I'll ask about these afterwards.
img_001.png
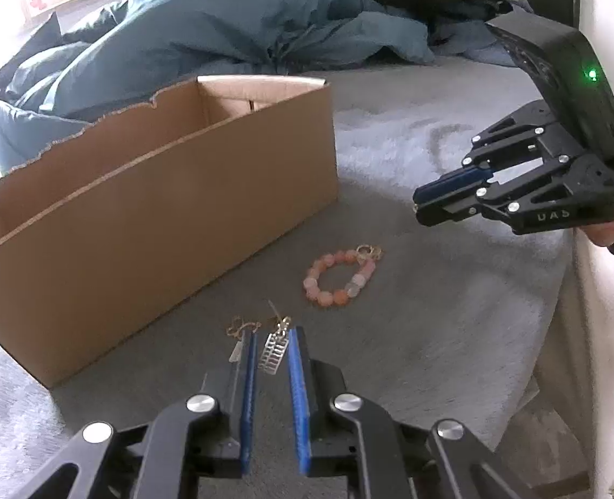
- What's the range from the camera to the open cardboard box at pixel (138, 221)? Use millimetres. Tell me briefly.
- Maybe 176 millimeters.
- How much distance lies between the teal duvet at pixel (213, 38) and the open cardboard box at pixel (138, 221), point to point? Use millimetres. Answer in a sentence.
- My estimate is 540 millimeters.
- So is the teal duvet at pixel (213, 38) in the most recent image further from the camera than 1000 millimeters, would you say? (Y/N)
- N.
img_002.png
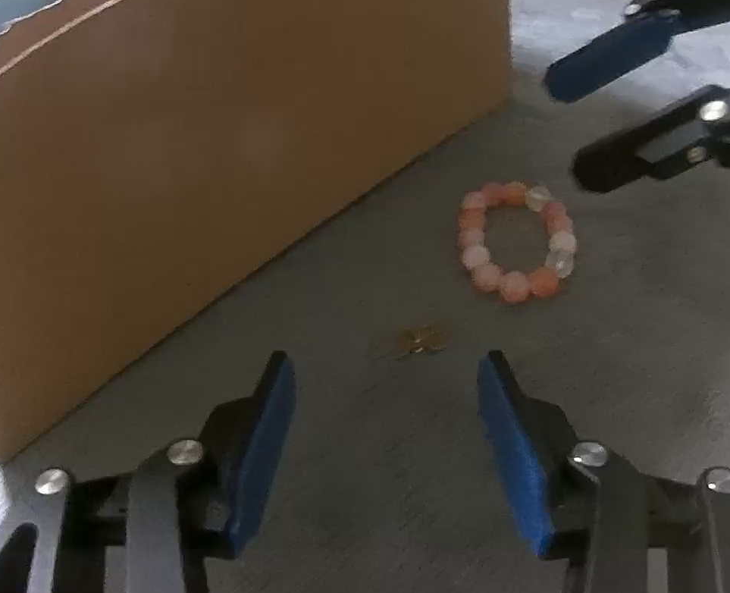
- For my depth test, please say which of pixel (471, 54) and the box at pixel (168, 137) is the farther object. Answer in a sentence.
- I'd go with pixel (471, 54).
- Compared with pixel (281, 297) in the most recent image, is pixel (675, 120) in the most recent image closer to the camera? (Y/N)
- Y.
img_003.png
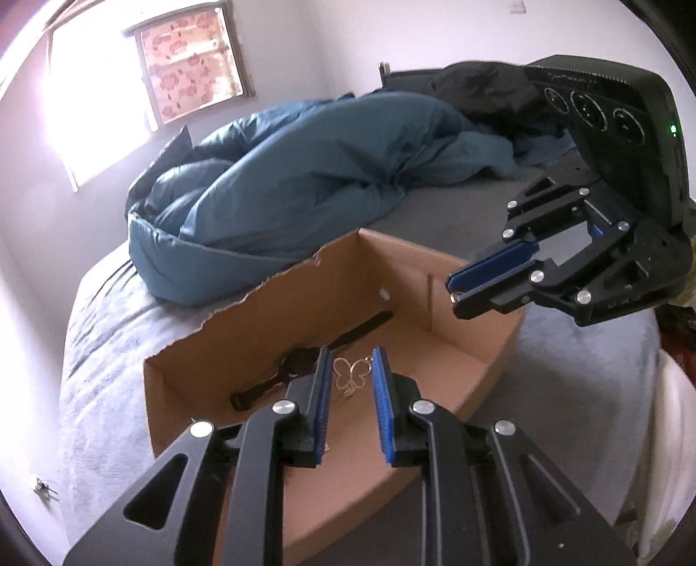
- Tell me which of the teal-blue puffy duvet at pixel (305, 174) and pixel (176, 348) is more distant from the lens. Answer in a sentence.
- The more distant is the teal-blue puffy duvet at pixel (305, 174).
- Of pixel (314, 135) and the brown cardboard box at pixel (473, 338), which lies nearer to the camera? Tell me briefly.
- The brown cardboard box at pixel (473, 338).
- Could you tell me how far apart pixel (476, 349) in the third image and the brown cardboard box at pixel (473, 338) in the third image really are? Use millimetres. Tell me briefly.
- About 15 millimeters.
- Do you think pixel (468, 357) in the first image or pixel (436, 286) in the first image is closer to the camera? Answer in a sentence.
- The closer one is pixel (468, 357) in the first image.
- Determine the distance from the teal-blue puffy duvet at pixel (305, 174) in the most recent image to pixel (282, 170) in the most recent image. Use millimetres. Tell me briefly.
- Somewhere around 43 millimeters.
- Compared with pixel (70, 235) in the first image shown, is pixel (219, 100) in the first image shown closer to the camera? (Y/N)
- N.
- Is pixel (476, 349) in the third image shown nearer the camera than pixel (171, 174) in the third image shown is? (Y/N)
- Y.
